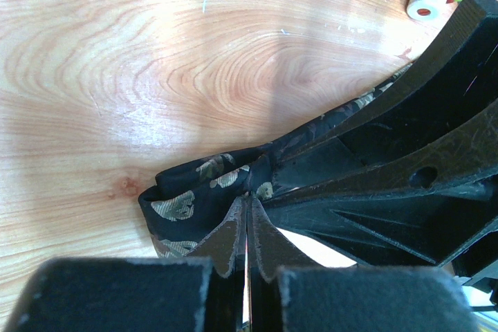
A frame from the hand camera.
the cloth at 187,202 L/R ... left
